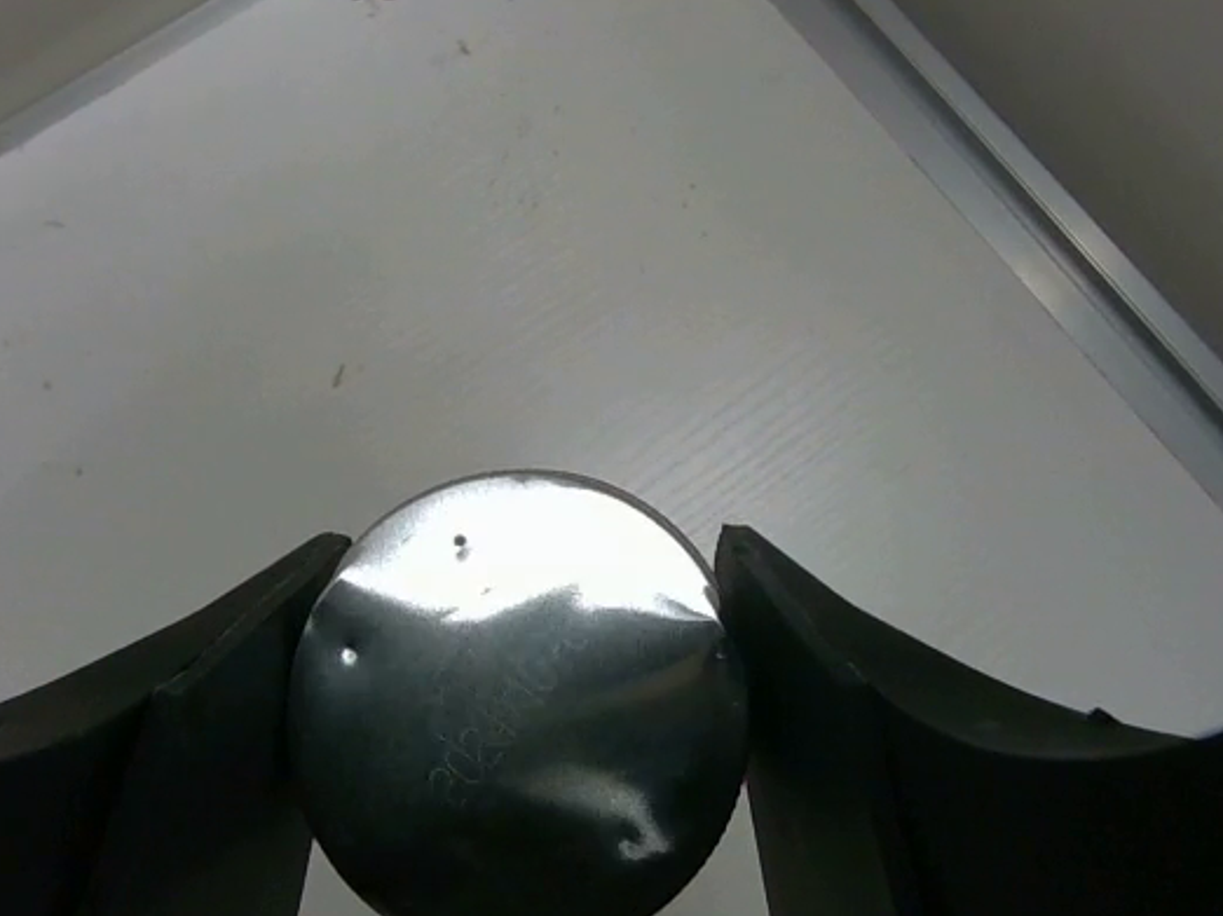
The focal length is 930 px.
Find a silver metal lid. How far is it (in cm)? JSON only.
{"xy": [518, 703], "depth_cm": 10.4}
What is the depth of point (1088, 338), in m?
0.283
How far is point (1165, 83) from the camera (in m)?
0.267
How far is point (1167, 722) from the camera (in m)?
0.243
